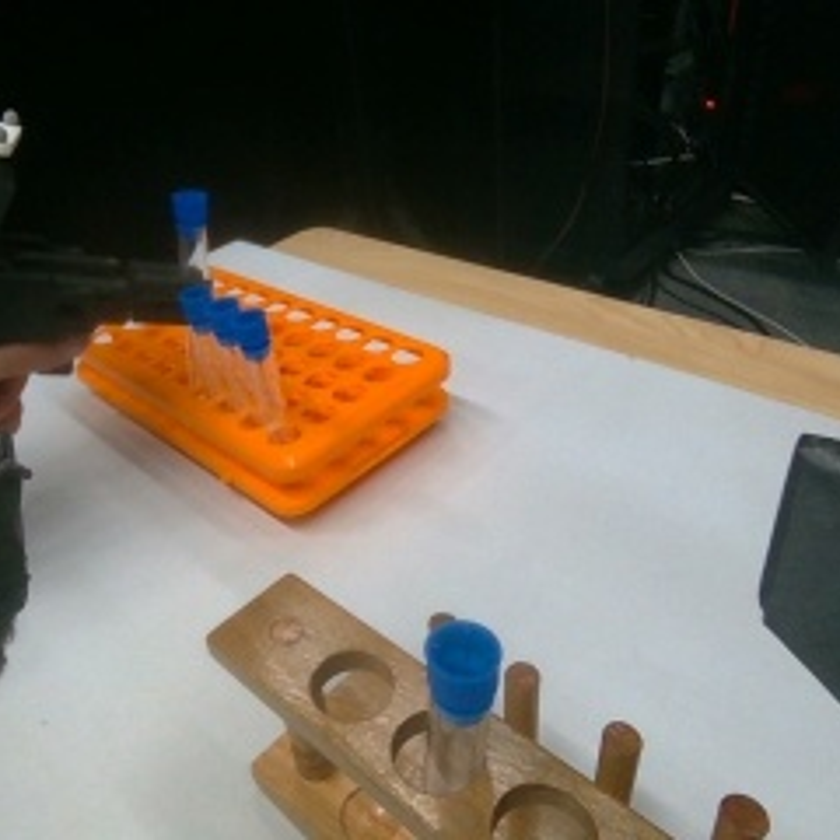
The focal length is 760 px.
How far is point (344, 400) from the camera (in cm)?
40.1
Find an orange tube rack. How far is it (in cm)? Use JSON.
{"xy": [362, 376], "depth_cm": 40.7}
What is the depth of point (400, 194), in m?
1.718
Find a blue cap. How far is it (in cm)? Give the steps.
Location: (460, 649)
Edges: (462, 621), (462, 722)
Size in the image = 722 - 621 = 101 px
Real size ≈ 2.1 cm
Distance from the camera = focal length × real size / size in the image = 760 × 2.1 / 101 = 15.8 cm
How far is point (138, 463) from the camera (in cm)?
45.5
